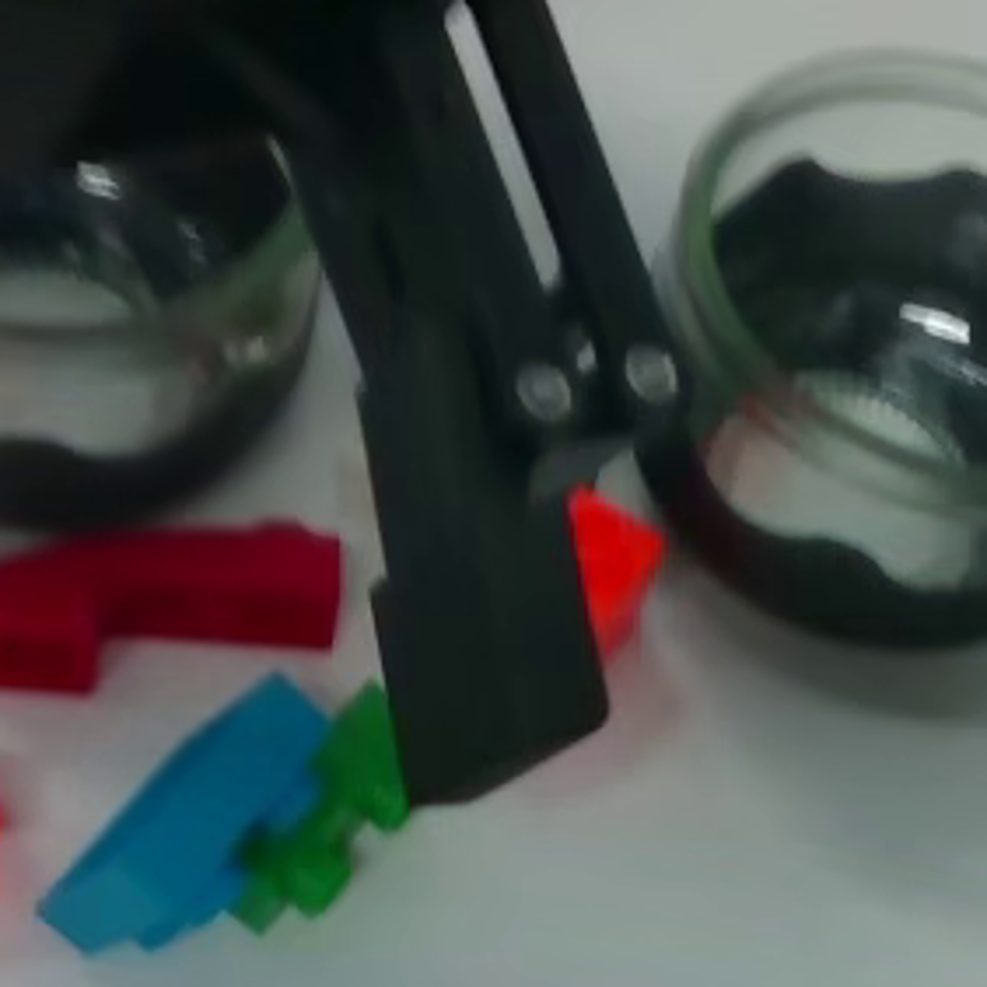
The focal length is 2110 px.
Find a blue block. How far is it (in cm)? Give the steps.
Pixel: (159, 873)
Opposite edges: (94, 950), (314, 705)
Size in the image = √((314 - 94)² + (950 - 705)²) = 329 px
Real size ≈ 3.9 cm
Distance from the camera = focal length × real size / size in the image = 2110 × 3.9 / 329 = 25.0 cm
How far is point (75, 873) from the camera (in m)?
0.246
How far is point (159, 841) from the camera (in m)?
0.237
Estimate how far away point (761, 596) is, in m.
0.290
